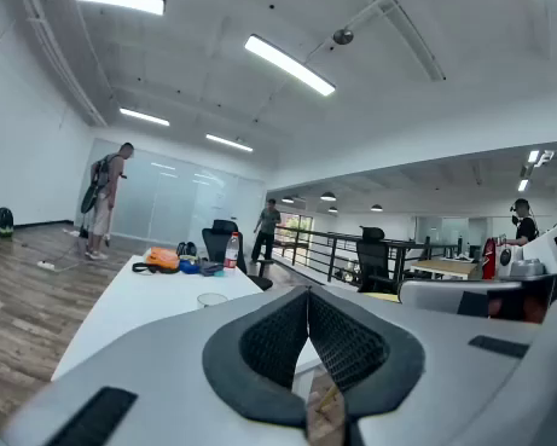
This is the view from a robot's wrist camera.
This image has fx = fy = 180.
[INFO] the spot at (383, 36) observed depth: 145 cm.
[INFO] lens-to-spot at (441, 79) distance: 149 cm.
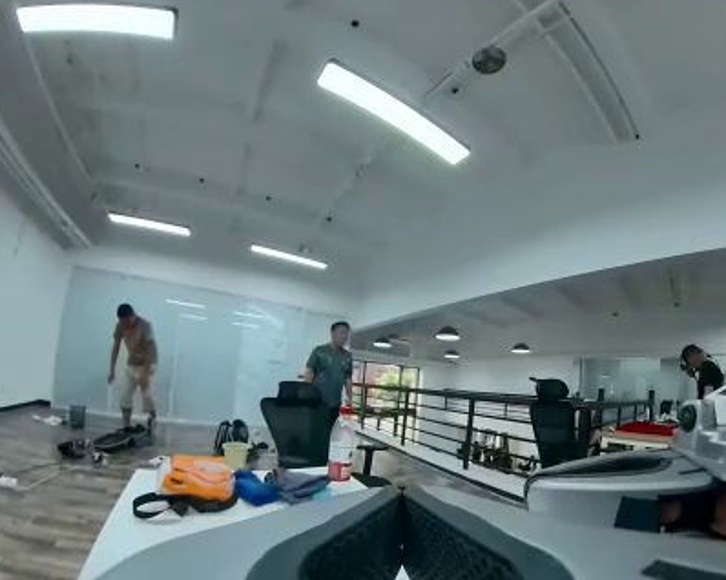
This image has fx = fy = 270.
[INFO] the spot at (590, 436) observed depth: 158 cm.
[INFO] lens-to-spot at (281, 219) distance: 503 cm.
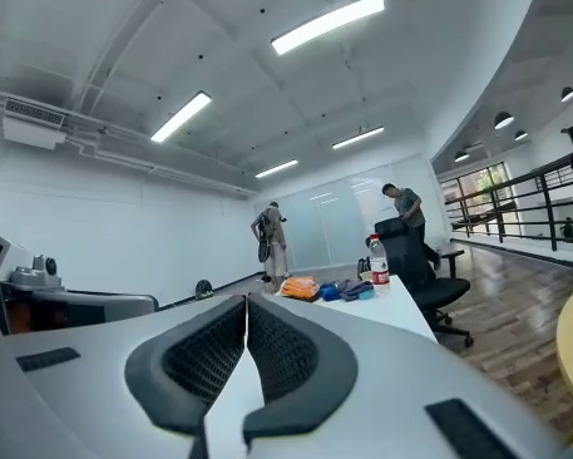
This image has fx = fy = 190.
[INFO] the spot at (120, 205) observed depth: 274 cm.
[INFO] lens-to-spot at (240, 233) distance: 577 cm.
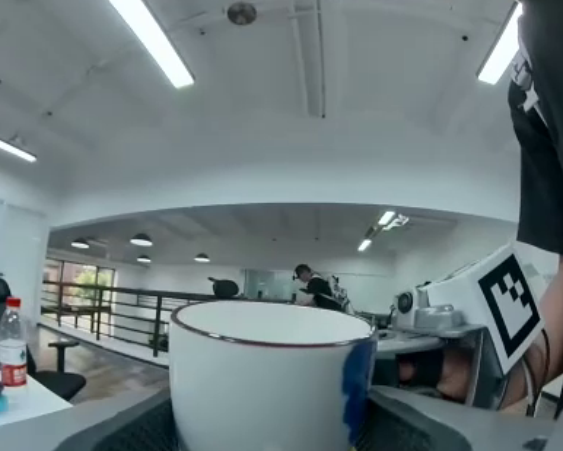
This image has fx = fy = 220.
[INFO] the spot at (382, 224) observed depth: 451 cm.
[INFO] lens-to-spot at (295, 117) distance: 307 cm.
